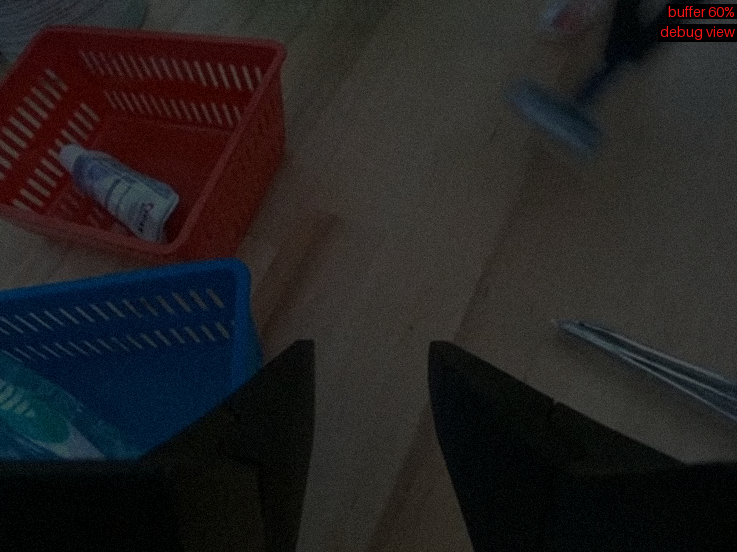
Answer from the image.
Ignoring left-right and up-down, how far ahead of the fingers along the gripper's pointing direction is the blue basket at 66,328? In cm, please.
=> ~8.7 cm
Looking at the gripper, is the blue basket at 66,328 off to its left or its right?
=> left
